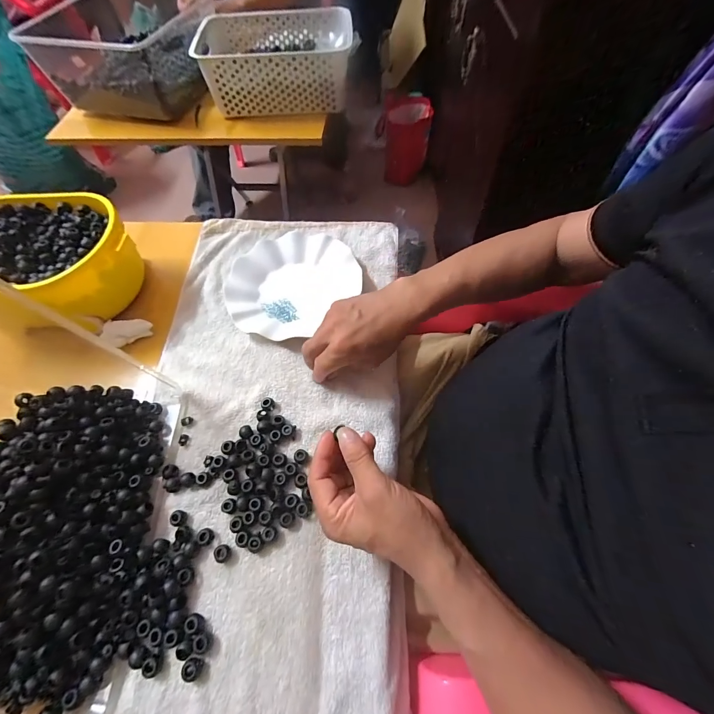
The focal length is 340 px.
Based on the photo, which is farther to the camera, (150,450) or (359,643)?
(150,450)

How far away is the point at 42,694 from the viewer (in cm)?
27.2

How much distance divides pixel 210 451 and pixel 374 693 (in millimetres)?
267

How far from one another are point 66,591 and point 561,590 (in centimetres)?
42.2

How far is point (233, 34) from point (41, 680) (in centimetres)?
106.6

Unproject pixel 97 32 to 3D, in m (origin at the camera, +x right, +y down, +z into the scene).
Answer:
(-1.068, -1.337, 1.412)

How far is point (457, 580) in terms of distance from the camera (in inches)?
9.76

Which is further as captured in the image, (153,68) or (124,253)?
(153,68)

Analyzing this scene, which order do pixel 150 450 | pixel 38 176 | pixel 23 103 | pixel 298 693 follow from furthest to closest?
pixel 38 176 → pixel 23 103 → pixel 150 450 → pixel 298 693

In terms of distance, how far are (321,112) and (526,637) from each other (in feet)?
2.960

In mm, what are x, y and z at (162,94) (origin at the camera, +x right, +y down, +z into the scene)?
(-410, -553, 722)

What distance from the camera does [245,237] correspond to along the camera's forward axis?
54.3 cm

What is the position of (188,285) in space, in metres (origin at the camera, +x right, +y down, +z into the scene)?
(-0.245, -0.104, 0.498)

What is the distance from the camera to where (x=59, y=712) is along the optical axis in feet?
0.883

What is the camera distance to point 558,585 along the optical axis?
0.299m

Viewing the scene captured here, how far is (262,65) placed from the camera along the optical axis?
0.650 meters

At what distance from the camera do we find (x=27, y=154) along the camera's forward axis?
1.176 m

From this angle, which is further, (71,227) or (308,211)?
(308,211)

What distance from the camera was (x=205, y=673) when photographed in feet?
0.953

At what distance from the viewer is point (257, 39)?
761 millimetres

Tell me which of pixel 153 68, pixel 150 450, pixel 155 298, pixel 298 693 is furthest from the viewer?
pixel 153 68

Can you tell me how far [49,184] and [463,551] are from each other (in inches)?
70.85
